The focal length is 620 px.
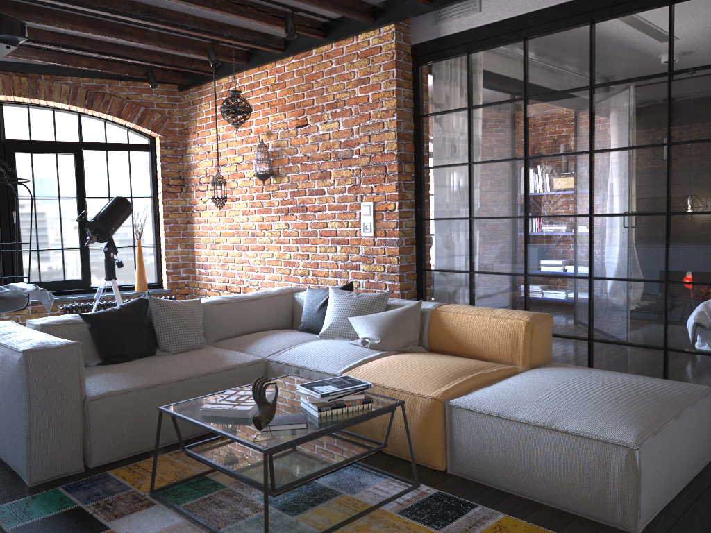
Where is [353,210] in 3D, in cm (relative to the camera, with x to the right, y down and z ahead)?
(-1, -46, 477)

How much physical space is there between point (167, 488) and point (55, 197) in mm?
4365

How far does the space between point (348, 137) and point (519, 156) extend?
1.39m

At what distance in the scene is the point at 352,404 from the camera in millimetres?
2545

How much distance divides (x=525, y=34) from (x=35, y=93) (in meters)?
4.50

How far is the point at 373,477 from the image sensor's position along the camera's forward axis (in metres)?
2.85

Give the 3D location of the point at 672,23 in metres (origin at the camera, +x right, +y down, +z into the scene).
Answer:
(1.69, -1.31, 3.27)

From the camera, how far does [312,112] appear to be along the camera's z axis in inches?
197

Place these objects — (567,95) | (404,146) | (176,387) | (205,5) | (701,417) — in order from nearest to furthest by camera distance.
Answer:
(701,417)
(176,387)
(567,95)
(205,5)
(404,146)

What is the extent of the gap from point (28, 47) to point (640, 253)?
499 cm

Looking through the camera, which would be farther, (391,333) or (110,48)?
(110,48)

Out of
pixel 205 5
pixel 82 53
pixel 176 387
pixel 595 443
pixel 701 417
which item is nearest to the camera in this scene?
pixel 595 443

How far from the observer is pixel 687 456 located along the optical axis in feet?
8.55

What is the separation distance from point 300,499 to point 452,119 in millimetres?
2782

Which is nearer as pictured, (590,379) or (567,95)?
(590,379)

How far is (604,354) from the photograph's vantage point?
144 inches

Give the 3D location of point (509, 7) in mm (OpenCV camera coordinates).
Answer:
(973, -1666, 3896)

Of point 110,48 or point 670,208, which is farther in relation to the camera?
point 110,48

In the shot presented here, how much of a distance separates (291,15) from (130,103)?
253 cm

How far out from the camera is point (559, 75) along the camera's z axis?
12.2 feet

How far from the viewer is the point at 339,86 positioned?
15.6ft

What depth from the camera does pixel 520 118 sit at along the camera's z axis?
3.94 meters

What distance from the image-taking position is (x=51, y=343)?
294 centimetres
